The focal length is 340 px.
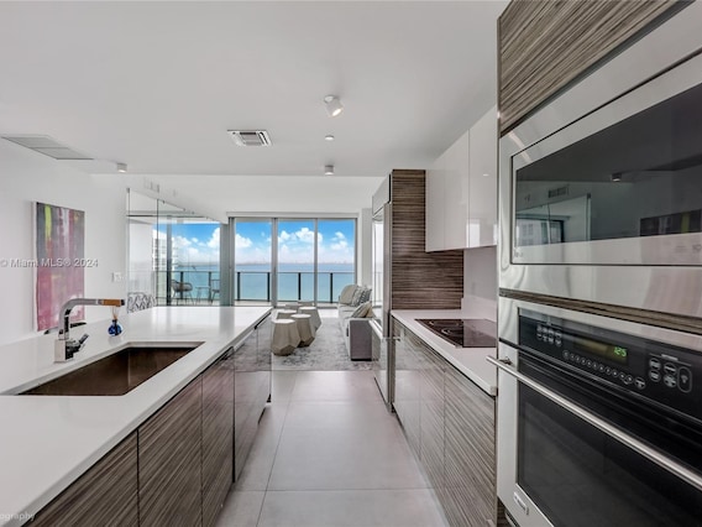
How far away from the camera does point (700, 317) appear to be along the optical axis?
0.59m

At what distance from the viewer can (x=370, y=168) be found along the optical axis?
156 inches

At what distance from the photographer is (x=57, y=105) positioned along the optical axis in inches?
88.4

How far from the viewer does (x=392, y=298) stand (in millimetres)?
3127

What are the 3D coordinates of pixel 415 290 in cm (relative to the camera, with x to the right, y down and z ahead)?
(58, 24, 316)

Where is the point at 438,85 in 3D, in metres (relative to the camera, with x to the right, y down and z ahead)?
(0.52, -1.06, 2.09)

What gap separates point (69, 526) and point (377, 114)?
2518 mm

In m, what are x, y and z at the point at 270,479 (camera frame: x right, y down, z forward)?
(-0.52, 1.36, 2.16)

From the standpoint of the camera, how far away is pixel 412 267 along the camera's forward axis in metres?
3.14

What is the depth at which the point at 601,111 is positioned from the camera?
782 millimetres

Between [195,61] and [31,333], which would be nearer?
[195,61]

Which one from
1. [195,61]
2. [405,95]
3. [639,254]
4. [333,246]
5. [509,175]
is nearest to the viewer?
[639,254]

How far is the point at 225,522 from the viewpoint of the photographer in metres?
1.78

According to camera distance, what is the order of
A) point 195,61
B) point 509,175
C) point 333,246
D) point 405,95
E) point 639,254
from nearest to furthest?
point 639,254, point 509,175, point 195,61, point 405,95, point 333,246

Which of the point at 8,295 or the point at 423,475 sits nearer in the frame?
the point at 423,475

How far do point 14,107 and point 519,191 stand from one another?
10.4 feet

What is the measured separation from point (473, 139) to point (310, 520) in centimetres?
231

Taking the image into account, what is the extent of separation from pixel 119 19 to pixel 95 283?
145 inches

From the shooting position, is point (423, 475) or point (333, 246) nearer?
point (423, 475)

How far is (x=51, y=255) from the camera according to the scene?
342 cm

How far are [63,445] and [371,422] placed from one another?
2533 millimetres

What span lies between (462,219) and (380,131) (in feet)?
3.52

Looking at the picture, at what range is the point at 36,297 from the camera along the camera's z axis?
3247 millimetres
